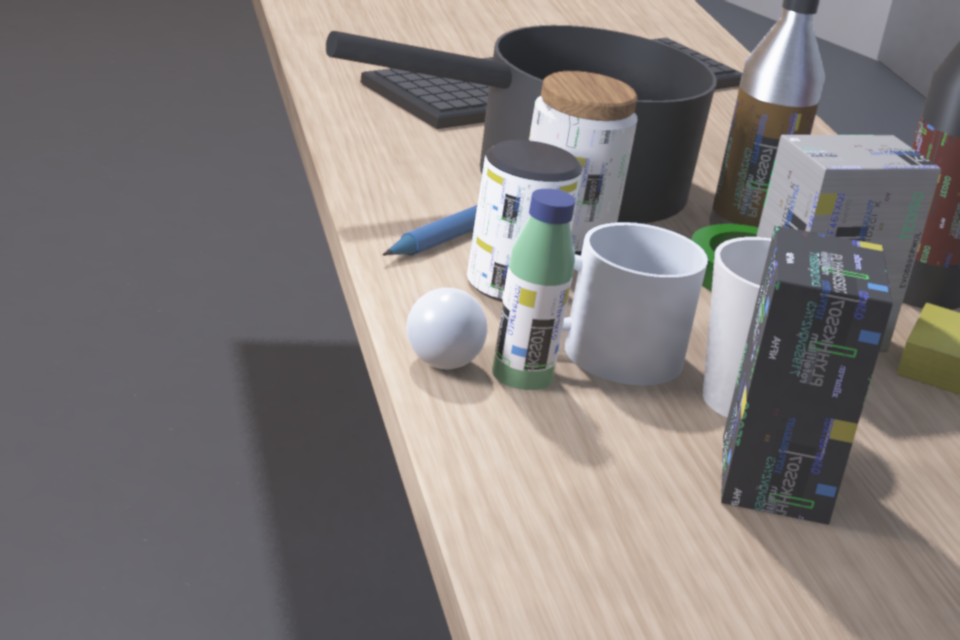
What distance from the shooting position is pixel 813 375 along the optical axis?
998 millimetres

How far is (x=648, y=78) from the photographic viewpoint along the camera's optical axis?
1.548 metres

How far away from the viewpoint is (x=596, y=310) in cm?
115.9

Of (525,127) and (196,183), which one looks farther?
(196,183)

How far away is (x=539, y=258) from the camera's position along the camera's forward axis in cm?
109.9

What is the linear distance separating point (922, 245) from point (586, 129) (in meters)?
0.297

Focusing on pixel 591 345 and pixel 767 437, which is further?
pixel 591 345

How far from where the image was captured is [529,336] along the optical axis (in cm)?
112.3

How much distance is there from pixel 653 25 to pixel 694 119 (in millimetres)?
606

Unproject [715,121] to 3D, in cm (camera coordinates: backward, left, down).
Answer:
(-170.9, -24.6, -20.7)

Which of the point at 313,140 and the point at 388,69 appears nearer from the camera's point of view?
the point at 313,140

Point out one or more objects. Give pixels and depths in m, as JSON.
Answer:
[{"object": "bottle", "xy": [536, 294], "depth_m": 1.109}, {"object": "marker", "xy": [434, 233], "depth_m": 1.318}]

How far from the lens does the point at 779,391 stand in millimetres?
1006

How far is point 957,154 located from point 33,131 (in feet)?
6.986

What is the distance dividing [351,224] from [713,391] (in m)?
0.358

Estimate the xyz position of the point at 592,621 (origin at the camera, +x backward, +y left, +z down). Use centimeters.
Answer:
(-91.8, -6.3, 16.9)

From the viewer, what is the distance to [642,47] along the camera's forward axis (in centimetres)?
154.1

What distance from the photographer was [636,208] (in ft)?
4.676
